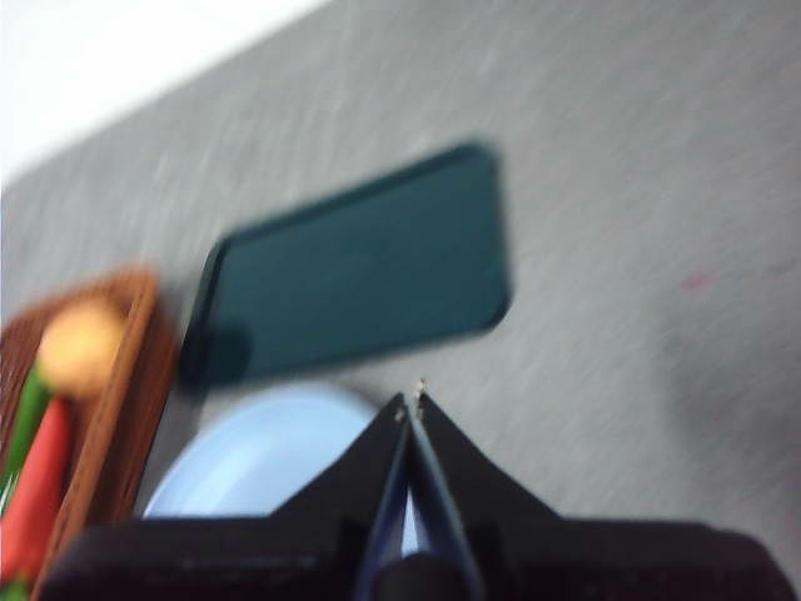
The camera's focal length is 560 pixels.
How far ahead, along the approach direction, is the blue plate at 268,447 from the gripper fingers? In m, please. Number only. 0.193
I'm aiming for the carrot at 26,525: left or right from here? left
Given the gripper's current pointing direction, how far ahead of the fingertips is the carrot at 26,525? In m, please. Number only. 0.196
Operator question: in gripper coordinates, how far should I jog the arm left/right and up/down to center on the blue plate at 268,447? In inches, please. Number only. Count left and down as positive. [3.5, 5.6]
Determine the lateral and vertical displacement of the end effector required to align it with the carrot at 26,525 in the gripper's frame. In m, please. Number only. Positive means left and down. [0.259, 0.208]
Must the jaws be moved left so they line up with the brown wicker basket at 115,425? Yes
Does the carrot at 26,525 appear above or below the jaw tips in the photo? Below
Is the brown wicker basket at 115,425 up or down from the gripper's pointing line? down
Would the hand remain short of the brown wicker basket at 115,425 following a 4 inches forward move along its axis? Yes
